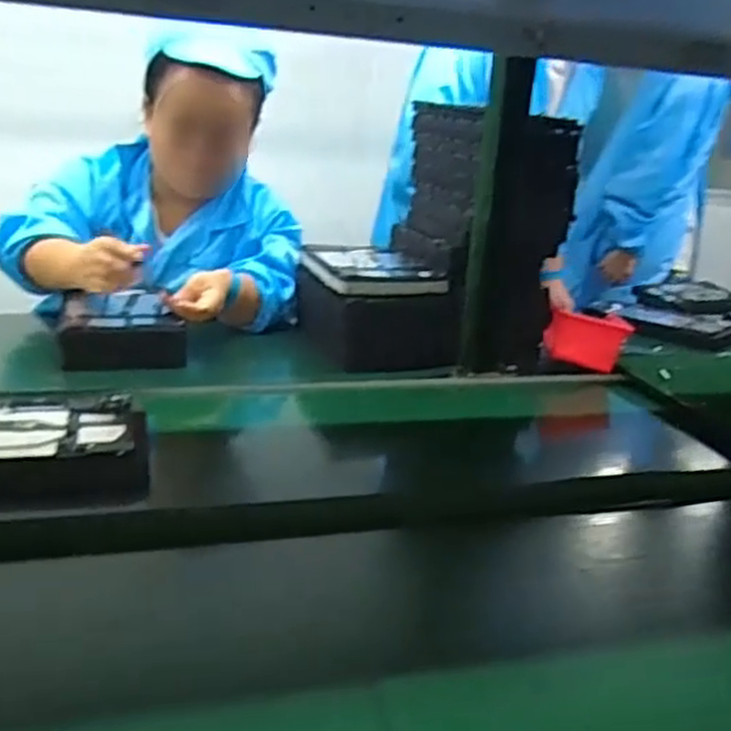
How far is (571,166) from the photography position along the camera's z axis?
107.6cm

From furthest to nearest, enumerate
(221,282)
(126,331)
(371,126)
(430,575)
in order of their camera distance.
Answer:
(371,126) → (430,575) → (221,282) → (126,331)

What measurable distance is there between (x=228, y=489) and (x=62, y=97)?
1.646m

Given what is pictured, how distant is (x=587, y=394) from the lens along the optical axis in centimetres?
113.5

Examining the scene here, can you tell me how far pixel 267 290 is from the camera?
46.49 inches

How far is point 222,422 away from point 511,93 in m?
0.606

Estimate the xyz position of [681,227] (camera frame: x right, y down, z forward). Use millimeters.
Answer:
(865, -377, 2122)

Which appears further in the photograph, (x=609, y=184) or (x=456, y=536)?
(x=609, y=184)

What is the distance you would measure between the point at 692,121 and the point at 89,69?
5.807ft

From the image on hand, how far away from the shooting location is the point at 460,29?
88.6 cm

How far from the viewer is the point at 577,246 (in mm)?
2186

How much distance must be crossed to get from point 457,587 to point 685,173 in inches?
55.11

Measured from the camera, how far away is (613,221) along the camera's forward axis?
2129mm

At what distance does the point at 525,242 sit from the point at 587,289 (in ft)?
4.028

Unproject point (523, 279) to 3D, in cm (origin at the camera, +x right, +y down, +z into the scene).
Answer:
(22.1, -12.1, 108.7)

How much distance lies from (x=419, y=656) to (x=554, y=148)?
30.61 inches

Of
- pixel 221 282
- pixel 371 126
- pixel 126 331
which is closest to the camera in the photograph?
pixel 126 331

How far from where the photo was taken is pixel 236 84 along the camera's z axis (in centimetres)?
110.9

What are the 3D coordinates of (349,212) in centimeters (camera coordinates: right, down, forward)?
(-5.3, -49.7, 252.3)

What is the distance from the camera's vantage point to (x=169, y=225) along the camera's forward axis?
4.013ft

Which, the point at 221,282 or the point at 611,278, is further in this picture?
the point at 611,278

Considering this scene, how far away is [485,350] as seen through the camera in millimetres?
1061

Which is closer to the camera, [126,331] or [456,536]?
[126,331]
